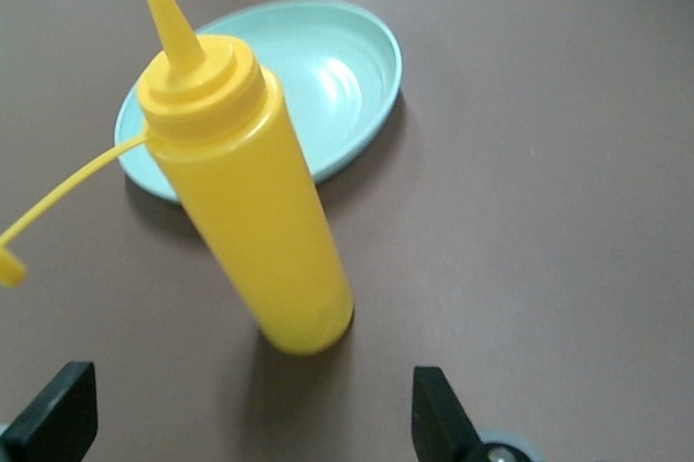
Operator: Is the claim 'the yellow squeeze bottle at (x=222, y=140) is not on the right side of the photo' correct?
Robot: Yes.
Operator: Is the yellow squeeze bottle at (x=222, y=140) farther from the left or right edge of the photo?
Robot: Right.
